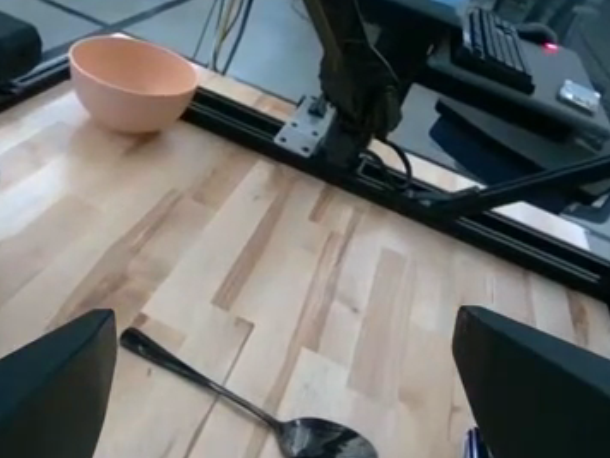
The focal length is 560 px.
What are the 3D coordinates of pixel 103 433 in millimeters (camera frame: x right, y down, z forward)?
(-131, 133, 347)

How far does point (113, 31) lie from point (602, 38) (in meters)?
2.428

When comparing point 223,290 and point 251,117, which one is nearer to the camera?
point 223,290

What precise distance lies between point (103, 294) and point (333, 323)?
203 millimetres

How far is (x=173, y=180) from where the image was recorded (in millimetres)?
597

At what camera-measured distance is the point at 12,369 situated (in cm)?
7.3

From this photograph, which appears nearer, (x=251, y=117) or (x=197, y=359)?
(x=197, y=359)

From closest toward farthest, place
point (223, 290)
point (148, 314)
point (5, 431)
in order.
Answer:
point (5, 431)
point (148, 314)
point (223, 290)

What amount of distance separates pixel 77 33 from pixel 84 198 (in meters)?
2.834

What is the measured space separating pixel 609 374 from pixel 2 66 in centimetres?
32.8

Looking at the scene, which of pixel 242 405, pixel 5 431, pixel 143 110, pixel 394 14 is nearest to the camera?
pixel 5 431

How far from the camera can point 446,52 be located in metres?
1.111

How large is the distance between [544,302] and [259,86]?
257.7 centimetres

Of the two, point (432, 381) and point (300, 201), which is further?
point (300, 201)

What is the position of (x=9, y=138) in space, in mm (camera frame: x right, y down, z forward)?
(-313, -96, 554)

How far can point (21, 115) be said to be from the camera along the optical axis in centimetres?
59.5

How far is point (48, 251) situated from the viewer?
0.451 m

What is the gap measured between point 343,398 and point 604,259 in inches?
17.93

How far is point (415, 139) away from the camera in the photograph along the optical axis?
7.476 feet

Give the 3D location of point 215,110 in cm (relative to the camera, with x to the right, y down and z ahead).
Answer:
(-12.1, -15.6, 72.7)

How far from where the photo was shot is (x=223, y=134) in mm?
708

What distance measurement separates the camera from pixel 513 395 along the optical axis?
0.092m

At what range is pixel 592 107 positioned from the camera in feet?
3.685
